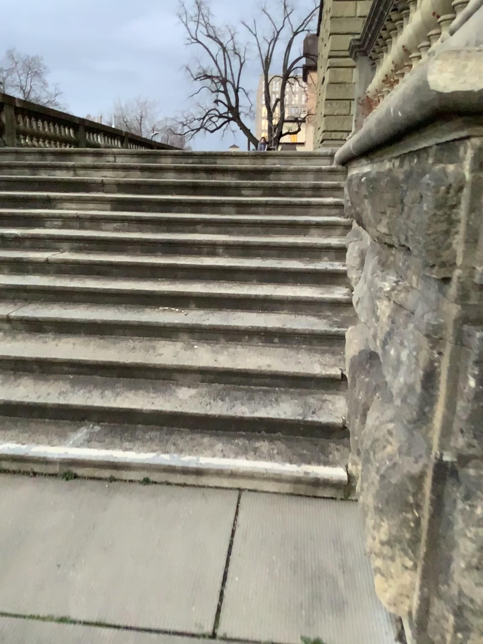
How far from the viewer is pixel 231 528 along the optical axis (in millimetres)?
2340

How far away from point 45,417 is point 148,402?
22.5 inches

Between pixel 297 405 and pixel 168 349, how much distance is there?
3.02ft

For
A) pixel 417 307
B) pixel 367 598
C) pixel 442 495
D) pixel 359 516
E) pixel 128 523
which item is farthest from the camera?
pixel 128 523

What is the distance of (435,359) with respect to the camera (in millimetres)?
1550

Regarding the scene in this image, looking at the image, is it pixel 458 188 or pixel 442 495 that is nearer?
pixel 458 188

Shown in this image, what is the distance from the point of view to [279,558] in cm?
216

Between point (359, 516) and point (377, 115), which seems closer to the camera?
point (377, 115)

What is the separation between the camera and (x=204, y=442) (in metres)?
2.81

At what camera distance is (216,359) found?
3.32 metres

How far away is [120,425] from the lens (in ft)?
9.57

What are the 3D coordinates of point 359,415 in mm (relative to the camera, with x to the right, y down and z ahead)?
(532, 447, 2373)

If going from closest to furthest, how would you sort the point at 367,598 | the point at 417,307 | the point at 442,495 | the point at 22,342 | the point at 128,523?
the point at 442,495 → the point at 417,307 → the point at 367,598 → the point at 128,523 → the point at 22,342

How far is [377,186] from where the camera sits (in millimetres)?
2215

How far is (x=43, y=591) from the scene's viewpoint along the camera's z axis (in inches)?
77.1

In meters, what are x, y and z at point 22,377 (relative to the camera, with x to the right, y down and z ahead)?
(-1.31, 0.37, 3.19)

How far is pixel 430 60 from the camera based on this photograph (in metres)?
1.27

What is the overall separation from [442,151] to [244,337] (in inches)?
85.5

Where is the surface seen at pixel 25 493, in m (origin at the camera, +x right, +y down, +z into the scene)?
(-1.04, 0.86, 2.57)

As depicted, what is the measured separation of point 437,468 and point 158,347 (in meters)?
2.18

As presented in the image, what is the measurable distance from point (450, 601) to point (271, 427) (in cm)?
147

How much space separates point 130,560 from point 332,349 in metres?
1.78

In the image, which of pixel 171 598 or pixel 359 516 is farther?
pixel 359 516
